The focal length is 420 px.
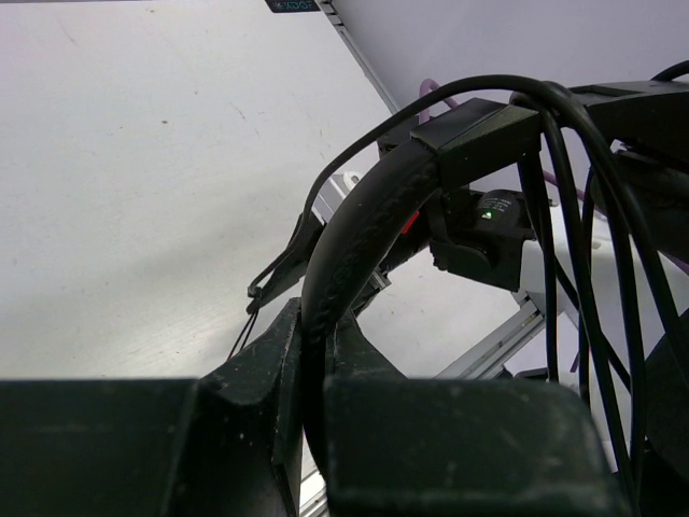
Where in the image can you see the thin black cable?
[587,215]

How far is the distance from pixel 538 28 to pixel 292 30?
1.319 feet

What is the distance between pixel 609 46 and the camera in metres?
0.544

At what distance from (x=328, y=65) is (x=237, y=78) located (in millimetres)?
181

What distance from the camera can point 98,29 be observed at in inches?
22.89

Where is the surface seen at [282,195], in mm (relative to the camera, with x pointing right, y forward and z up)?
(-76, 600, 95)

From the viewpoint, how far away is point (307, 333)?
10.9 cm

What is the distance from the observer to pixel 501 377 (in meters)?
0.632

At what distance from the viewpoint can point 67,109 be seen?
20.42 inches

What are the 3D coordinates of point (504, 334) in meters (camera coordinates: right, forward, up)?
(0.267, 0.669, -0.114)

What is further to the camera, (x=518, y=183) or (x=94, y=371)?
(x=518, y=183)

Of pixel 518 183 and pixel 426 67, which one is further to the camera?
pixel 426 67

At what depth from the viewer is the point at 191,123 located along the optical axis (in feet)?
1.917

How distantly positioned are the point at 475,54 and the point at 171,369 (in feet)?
2.127

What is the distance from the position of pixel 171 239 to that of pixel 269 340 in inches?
17.67

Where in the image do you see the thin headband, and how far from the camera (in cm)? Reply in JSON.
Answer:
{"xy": [366, 226], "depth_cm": 9.9}

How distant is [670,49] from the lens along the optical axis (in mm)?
502

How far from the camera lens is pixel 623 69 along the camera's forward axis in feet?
1.779
